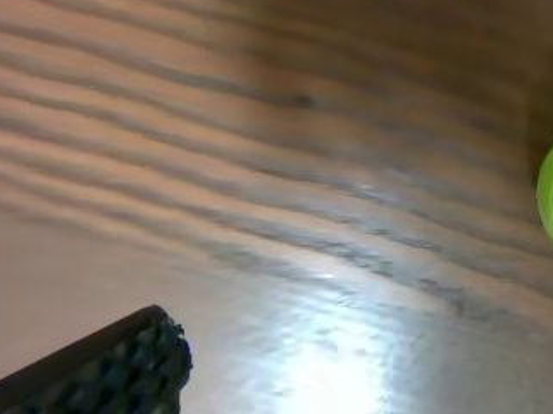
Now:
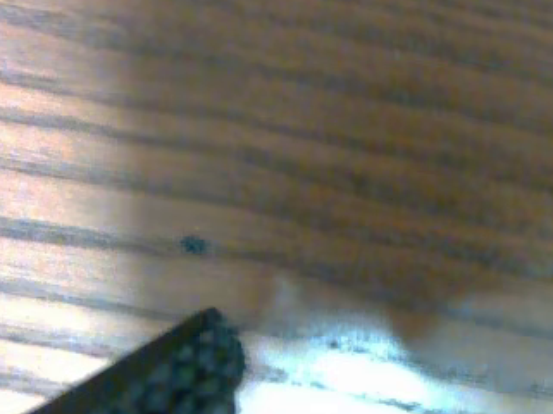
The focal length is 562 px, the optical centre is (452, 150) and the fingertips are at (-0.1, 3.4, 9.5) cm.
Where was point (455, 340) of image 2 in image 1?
[460, 174]
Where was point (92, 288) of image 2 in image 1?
[239, 122]
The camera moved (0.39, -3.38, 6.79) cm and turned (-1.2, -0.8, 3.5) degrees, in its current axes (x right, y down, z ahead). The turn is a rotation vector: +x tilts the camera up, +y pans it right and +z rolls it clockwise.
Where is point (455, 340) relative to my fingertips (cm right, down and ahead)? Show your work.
In image 1: (460, 174)
Lens distortion: small
With the camera's turn undone = (460, 174) rotated by (1.2, 0.8, -3.5) degrees = (469, 161)
Parallax in y = 161 - 340 = -179 px
Pixels from centre = 161 - 150 = 11 px
Depth = (focal length * move down - pixels from centre * move ahead) / parallax = (562 * (-3.38) - 11 * 6.79) / (-179) = (-1899.56 - 74.69) / (-179) = -1974.25 / (-179) = 11.0 cm
Right of the camera = (x - centre x) * depth / focal length = (455 - 452) * 11.0 / 562 = 0.1 cm
Down from the camera = (y - centre y) * depth / focal length = (340 - 150) * 11.0 / 562 = 3.7 cm
Offset = (right, down, depth) - fingertips = (0.1, 3.7, 11.0) - (-0.1, 3.4, 9.5) = (0.2, 0.3, 1.5) cm
Between the fingers? maybe
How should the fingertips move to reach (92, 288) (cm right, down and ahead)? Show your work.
In image 1: (239, 122)
Lens distortion: small
With the camera's turn undone = (239, 122) rotated by (1.2, 0.8, -3.5) degrees = (246, 123)
Parallax in y = 123 - 288 = -165 px
Pixels from centre = 123 - 150 = -27 px
Depth = (focal length * move down - pixels from centre * move ahead) / parallax = (562 * (-3.38) - (-27) * 6.79) / (-165) = (-1899.56 - (-183.33)) / (-165) = -1716.23 / (-165) = 10.4 cm
Right of the camera = (x - centre x) * depth / focal length = (92 - 452) * 10.4 / 562 = -6.7 cm
Down from the camera = (y - centre y) * depth / focal length = (288 - 150) * 10.4 / 562 = 2.6 cm
Offset = (right, down, depth) - fingertips = (-6.7, 2.6, 10.4) - (-0.1, 3.4, 9.5) = (-6.6, -0.8, 0.9) cm
Between the fingers? no
